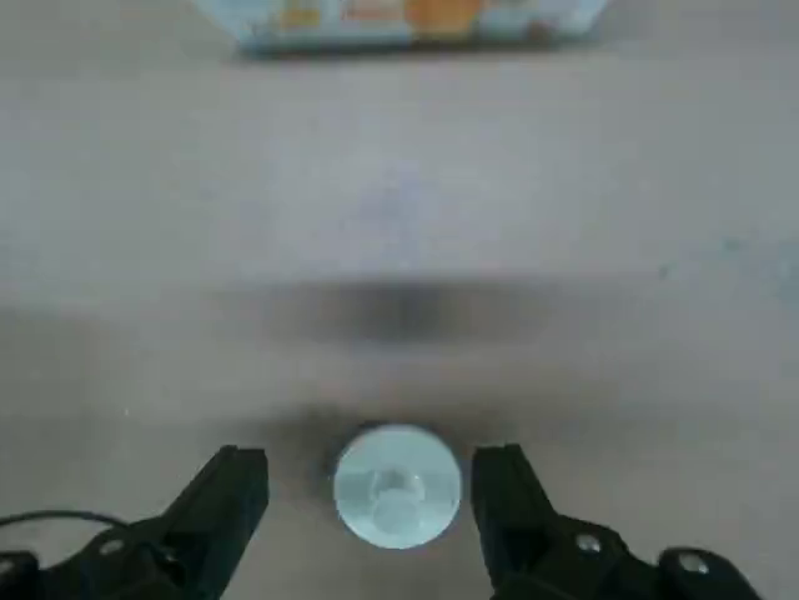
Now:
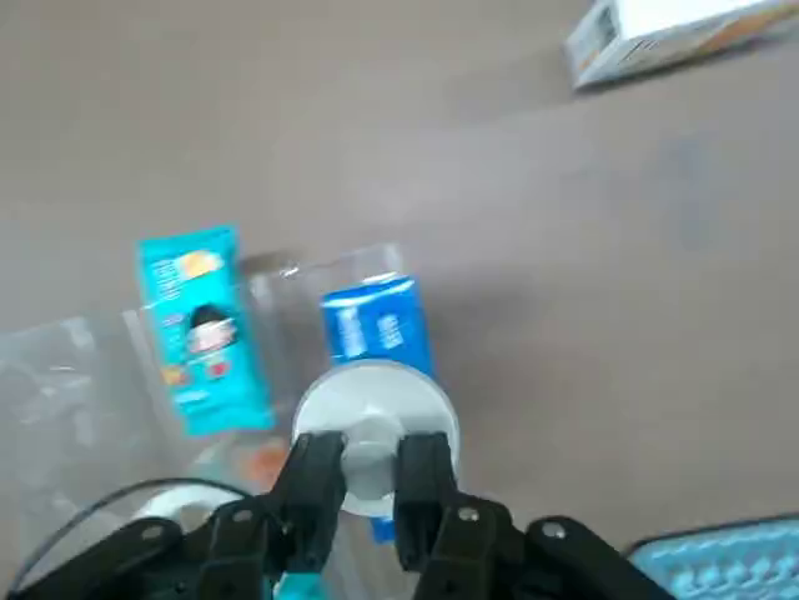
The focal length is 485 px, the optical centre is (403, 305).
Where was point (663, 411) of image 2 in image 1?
out of view
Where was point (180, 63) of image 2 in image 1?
out of view
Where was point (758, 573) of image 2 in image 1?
out of view
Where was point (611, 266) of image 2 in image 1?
[250, 365]
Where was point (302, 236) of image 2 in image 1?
out of view
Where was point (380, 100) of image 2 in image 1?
out of view
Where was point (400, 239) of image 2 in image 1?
out of view
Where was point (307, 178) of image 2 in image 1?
out of view
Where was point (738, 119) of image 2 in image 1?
[498, 165]
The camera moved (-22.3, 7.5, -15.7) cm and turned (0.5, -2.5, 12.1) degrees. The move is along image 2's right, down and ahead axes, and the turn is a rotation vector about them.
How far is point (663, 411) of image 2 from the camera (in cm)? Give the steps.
In image 1: out of view, so can't triangulate
Depth by eye ≈ 40.2 cm
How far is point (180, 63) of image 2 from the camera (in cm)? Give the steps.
In image 1: out of view, so can't triangulate
Depth by eye ≈ 38.2 cm
